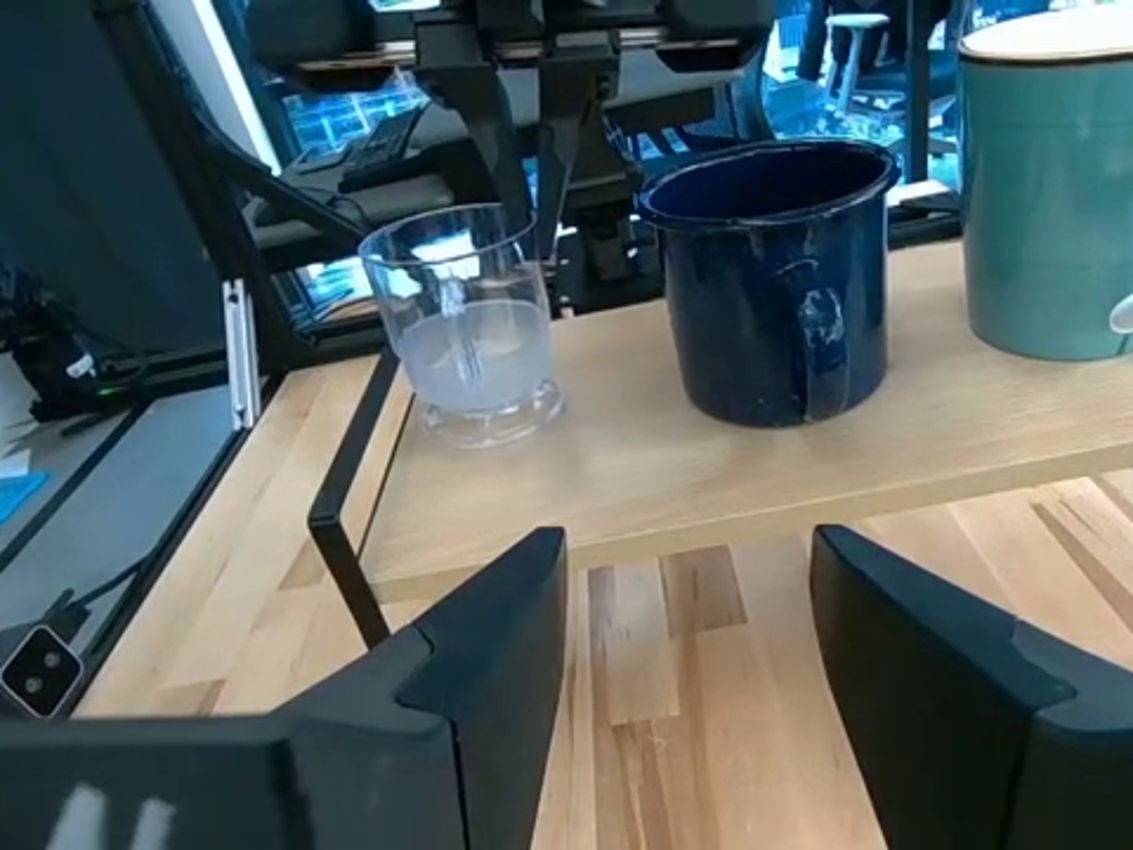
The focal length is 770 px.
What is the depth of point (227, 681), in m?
0.454
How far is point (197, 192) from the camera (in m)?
0.716
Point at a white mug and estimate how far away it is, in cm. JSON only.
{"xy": [1096, 180], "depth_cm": 26.6}
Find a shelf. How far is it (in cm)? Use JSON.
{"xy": [848, 461], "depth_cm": 28.6}
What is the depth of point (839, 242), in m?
0.265
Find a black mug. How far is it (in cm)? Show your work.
Position in the image: (777, 282)
Edge pixels: (666, 283), (886, 283)
Apparent size = 886 − 666 = 220 px
True size ≈ 8.4 cm
Distance from the camera = focal length × true size / apparent size = 770 × 8.4 / 220 = 29.4 cm
